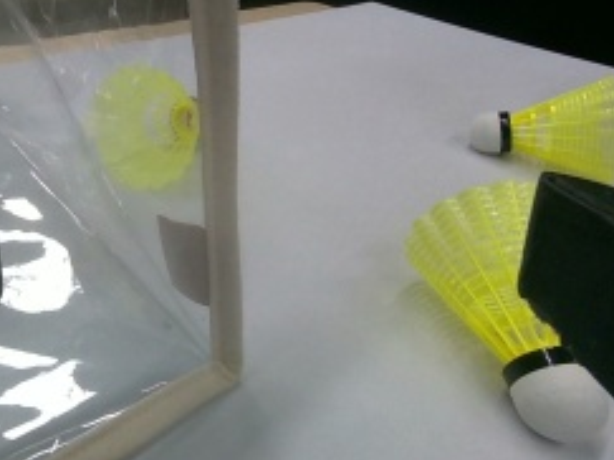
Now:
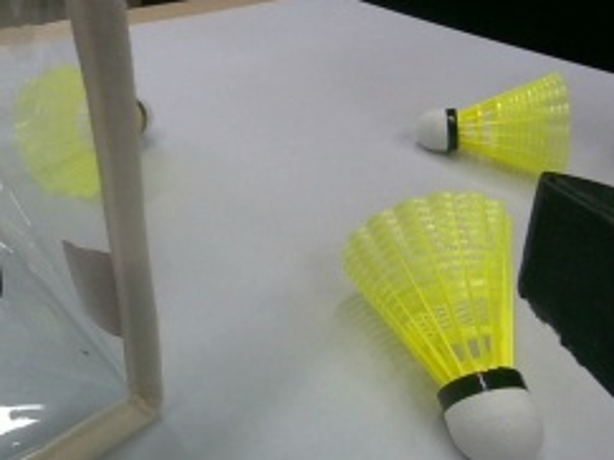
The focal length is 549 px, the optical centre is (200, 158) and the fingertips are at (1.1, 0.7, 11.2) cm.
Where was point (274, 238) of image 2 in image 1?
[335, 230]
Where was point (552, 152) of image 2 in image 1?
[607, 155]
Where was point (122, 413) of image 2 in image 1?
[206, 377]
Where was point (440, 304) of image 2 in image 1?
[505, 286]
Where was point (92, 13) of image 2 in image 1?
[209, 7]
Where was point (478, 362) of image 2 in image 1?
[543, 339]
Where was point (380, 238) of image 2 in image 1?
[444, 225]
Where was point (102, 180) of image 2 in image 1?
[203, 158]
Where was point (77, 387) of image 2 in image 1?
[159, 356]
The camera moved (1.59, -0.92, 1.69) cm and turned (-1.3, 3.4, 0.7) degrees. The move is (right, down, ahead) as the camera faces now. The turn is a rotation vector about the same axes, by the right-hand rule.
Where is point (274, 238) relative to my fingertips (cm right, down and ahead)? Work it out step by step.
Same point in image 1: (335, 230)
Lens distortion: small
Corrected for the turn = (335, 230) rotated by (1.3, -3.4, -0.7) degrees = (301, 215)
Shift in x = 301 − 274 = 27 px
Pixels from centre = 301 − 200 = 101 px
Depth = (focal length × move right − pixels from centre × move ahead) ÷ shift = (549 × 1.59 − 101 × 1.69) ÷ 27 = (872.91 − 170.69) ÷ 27 = 702.22 ÷ 27 = 26.0 cm
Right of the camera = (x − centre x) × depth ÷ focal length = (274 − 200) × 26.0 ÷ 549 = 3.5 cm
Down from the camera = (y − centre y) × depth ÷ focal length = (238 − 158) × 26.0 ÷ 549 = 3.8 cm
Offset = (right, down, depth) − fingertips = (3.5, 3.8, 26.0) − (1.1, 0.7, 11.2) = (2.4, 3.1, 14.8) cm
If I closed now, would that point be between the fingertips? no
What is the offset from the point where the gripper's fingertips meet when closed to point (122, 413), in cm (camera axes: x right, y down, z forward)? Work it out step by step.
Same point in image 1: (206, 377)
Lens distortion: small
Corrected for the turn = (206, 377) rotated by (1.3, -3.4, -0.7) degrees = (176, 363)
Shift in x = 176 − 122 = 54 px
Pixels from centre = 176 − 200 = -24 px
Depth = (focal length × move right − pixels from centre × move ahead) ÷ shift = (549 × 1.59 − (-24) × 1.69) ÷ 54 = (872.91 − (-40.56)) ÷ 54 = 913.47 ÷ 54 = 16.9 cm
Right of the camera = (x − centre x) × depth ÷ focal length = (122 − 200) × 16.9 ÷ 549 = -2.4 cm
Down from the camera = (y − centre y) × depth ÷ focal length = (413 − 158) × 16.9 ÷ 549 = 7.8 cm
Offset = (right, down, depth) − fingertips = (-2.4, 7.8, 16.9) − (1.1, 0.7, 11.2) = (-3.5, 7.1, 5.7) cm
If I closed now, would that point be between the fingertips? no
